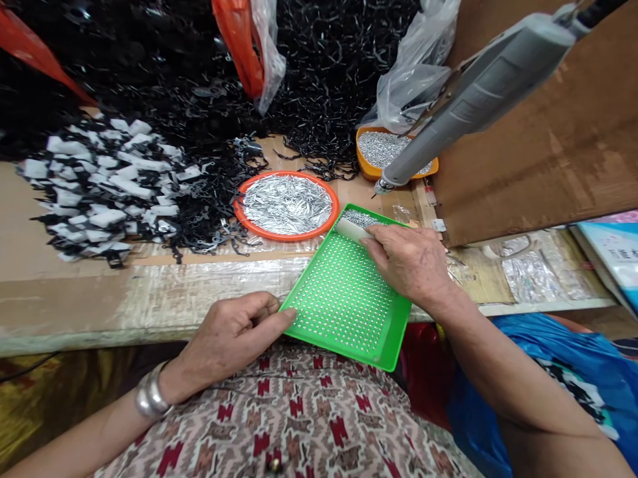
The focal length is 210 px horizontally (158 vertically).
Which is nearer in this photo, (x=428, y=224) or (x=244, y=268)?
(x=244, y=268)

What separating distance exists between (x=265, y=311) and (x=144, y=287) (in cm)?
16.4

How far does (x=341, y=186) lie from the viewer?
0.38 m

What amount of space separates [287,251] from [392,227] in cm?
15.6

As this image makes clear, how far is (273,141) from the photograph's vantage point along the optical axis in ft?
1.27

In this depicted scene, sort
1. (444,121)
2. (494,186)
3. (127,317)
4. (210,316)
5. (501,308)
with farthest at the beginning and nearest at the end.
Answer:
(501,308) → (494,186) → (127,317) → (210,316) → (444,121)

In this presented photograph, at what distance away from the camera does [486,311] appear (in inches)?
13.47

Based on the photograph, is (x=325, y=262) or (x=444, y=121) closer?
(x=444, y=121)

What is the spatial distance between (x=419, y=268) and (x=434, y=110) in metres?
0.18

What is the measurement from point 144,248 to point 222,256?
0.337ft

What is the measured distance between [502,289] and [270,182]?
47.1cm

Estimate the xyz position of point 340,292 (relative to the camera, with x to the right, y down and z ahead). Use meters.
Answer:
(0.029, 0.095, 0.280)

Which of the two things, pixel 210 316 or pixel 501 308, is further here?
pixel 501 308

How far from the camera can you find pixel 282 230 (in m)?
0.31

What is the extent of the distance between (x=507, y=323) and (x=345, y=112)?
598mm

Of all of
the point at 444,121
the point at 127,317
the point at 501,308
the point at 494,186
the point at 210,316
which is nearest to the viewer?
the point at 444,121

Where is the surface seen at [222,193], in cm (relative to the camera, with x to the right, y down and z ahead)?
(-14.2, -8.9, 30.4)

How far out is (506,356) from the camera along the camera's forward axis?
21.0 centimetres

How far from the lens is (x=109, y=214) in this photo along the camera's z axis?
25.3 cm

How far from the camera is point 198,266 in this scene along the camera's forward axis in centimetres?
28.3

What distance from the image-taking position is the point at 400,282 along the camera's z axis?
0.22m

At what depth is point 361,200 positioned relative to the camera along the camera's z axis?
1.221 ft

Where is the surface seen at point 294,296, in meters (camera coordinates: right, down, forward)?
(-0.031, 0.095, 0.262)
